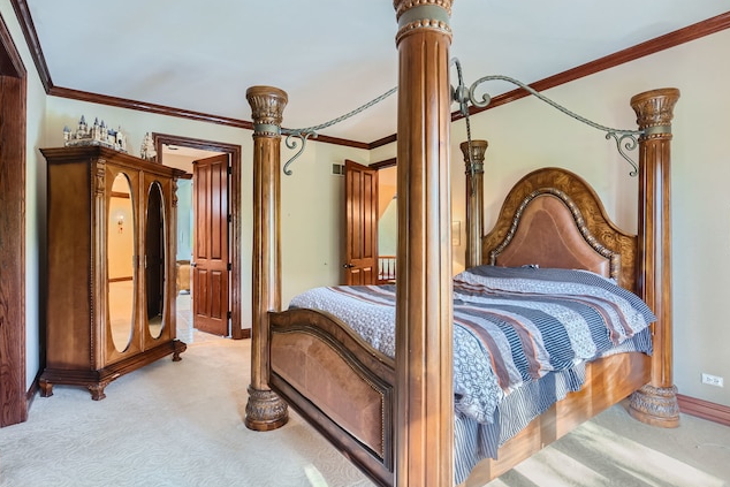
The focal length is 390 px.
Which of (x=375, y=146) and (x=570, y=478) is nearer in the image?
(x=570, y=478)

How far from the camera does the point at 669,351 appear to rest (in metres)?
2.42

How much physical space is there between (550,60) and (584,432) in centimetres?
265

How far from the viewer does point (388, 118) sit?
4.39 meters

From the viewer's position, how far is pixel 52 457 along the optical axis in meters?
2.09

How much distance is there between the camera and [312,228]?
5168 mm

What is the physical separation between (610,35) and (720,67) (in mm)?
687

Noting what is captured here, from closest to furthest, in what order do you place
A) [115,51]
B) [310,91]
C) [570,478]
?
[570,478]
[115,51]
[310,91]

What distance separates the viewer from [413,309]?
1.16 meters

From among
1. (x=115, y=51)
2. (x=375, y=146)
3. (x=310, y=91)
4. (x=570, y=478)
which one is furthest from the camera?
(x=375, y=146)

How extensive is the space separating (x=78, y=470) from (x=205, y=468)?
0.64 meters

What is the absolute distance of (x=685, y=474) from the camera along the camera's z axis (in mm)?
1898

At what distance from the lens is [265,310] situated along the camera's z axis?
93.0 inches

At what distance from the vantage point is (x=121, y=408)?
8.93 ft

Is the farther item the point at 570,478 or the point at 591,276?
the point at 591,276

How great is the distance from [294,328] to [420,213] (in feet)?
3.91

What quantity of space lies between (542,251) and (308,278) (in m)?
3.00

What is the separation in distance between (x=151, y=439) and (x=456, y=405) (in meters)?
1.94

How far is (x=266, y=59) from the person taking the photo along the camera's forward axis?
301cm

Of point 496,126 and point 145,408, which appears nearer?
point 145,408

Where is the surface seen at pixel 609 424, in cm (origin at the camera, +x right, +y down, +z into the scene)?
(153, 113, 243)

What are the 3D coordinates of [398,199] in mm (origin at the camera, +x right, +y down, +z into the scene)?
(104, -134, 1191)

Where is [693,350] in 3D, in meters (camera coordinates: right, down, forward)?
(2.19, 0.71, 2.59)
